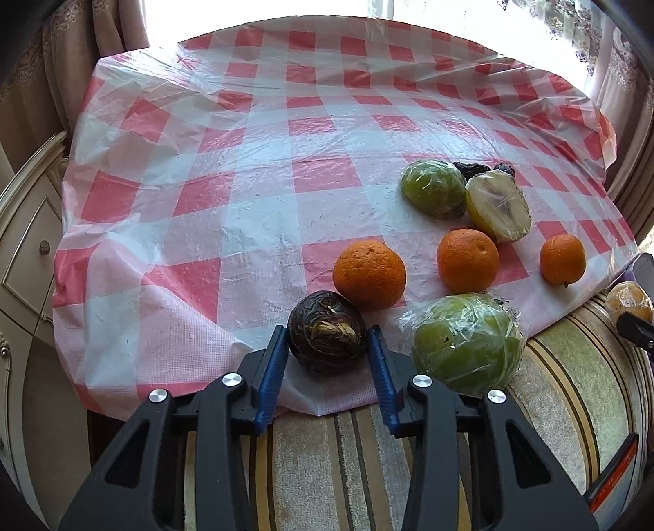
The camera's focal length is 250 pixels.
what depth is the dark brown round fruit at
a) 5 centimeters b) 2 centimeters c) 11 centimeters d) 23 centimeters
c

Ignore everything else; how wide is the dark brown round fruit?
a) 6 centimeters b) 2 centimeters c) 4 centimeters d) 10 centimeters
c

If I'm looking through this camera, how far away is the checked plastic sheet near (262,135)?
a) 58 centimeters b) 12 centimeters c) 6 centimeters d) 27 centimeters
d

